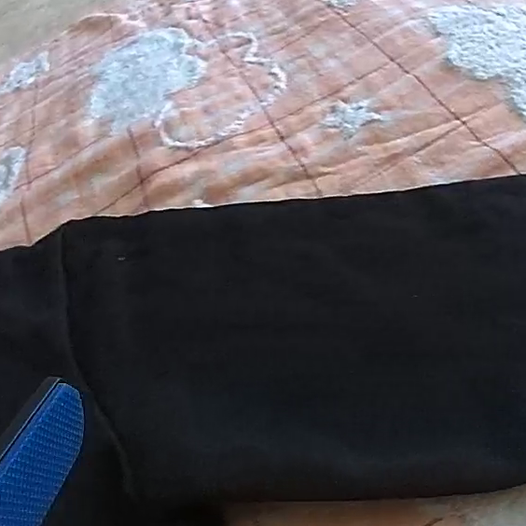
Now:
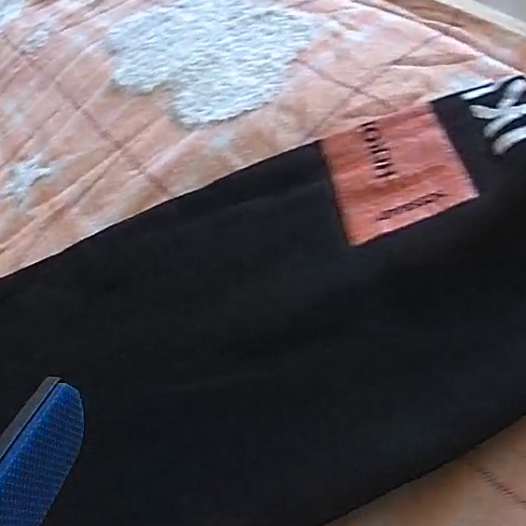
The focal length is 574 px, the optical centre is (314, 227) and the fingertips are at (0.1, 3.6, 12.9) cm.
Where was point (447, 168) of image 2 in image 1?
out of view
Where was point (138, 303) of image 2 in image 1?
[497, 249]
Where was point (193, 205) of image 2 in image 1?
out of view
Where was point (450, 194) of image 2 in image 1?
out of view
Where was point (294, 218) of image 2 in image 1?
out of view
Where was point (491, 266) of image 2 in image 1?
out of view
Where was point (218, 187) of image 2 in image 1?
out of view
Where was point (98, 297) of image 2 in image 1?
[450, 235]
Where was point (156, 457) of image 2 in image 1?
[516, 373]
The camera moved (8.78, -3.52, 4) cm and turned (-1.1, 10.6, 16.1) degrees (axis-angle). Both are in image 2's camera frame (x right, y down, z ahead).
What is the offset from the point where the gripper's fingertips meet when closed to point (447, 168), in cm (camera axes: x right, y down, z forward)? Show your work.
Same point in image 1: out of view, so can't triangulate
Depth by eye ≈ 17.6 cm
Right of the camera = (x - centre x) * depth / focal length = (447 - 314) * 17.6 / 574 = 4.1 cm
Down from the camera = (y - centre y) * depth / focal length = (168 - 227) * 17.6 / 574 = -1.8 cm
From the fingertips = (right, down, depth) - fingertips = (4.1, -1.8, 17.6) - (0.1, 3.6, 12.9) = (4.0, -5.4, 4.7) cm
If I closed now, would that point be between the fingertips? no
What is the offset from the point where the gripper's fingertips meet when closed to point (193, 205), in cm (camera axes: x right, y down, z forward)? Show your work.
Same point in image 1: out of view, so can't triangulate
Depth by eye ≈ 20.1 cm
Right of the camera = (x - centre x) * depth / focal length = (193 - 314) * 20.1 / 574 = -4.2 cm
Down from the camera = (y - centre y) * depth / focal length = (205 - 227) * 20.1 / 574 = -0.8 cm
From the fingertips = (right, down, depth) - fingertips = (-4.2, -0.8, 20.1) - (0.1, 3.6, 12.9) = (-4.3, -4.4, 7.2) cm
If I closed now, would that point be between the fingertips? no
